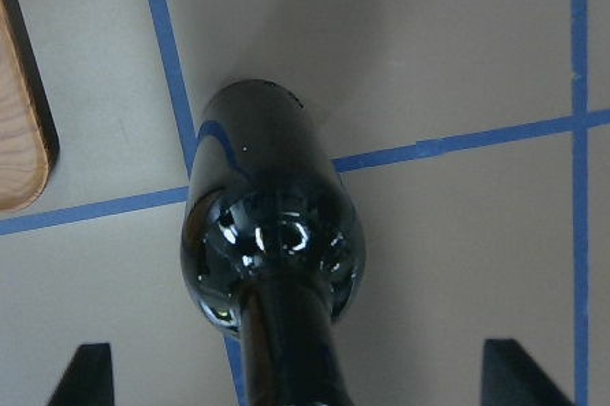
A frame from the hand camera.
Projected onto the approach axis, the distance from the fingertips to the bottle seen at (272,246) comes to 0.058 metres.
